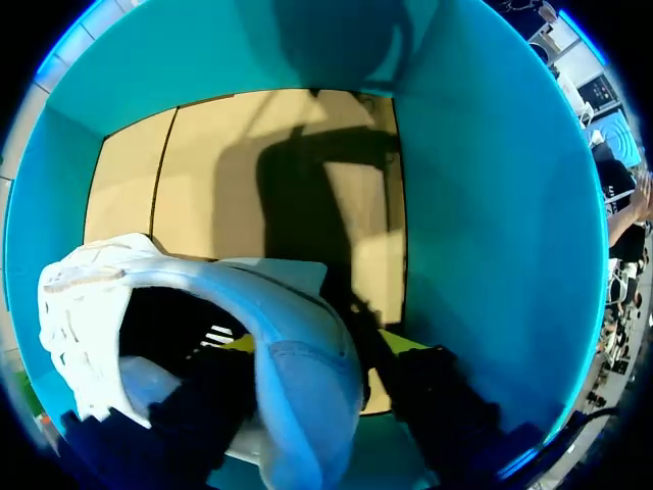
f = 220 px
The point at (375,201) vs the point at (438,282): is the first one nearer the camera? Yes or no?
Answer: no
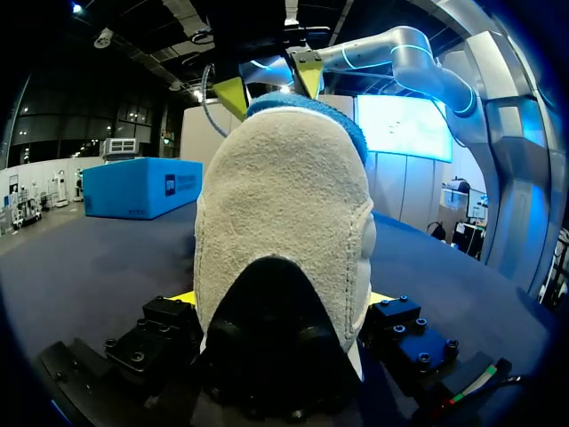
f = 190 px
The point at (353,100) vs the point at (183,103): is the first one nearer the camera? Yes or no?
Answer: yes
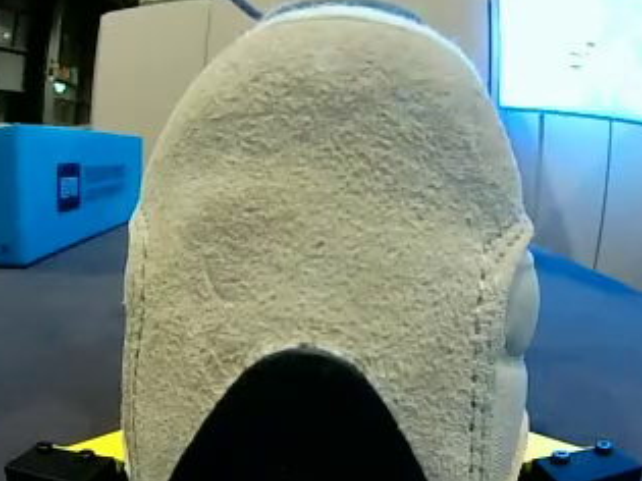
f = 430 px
The point at (504,25) vs the point at (92,388): is the first one nearer the camera? Yes or no?
Answer: no
